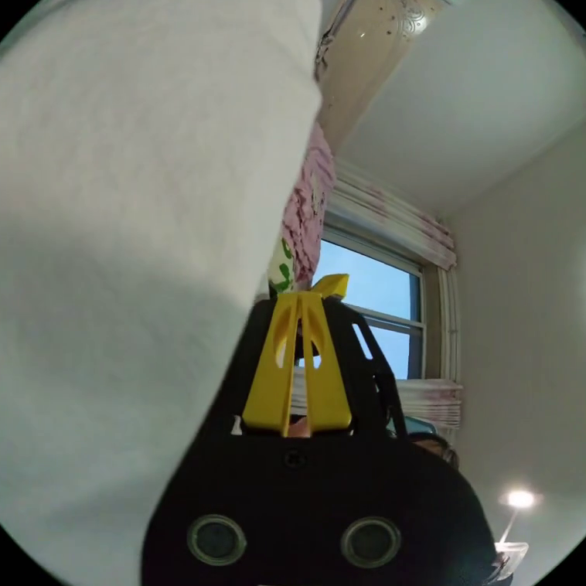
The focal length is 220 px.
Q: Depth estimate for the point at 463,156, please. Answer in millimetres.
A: It's 2165 mm away.
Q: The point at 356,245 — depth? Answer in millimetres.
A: 3087 mm, roughly.
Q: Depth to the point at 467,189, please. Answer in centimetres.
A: Close to 262.5 cm.
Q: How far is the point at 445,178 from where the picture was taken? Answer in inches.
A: About 103.8 in from the camera.
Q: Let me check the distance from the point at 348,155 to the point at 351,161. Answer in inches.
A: I get 4.7 in.
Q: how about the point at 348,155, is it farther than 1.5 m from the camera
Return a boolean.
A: True
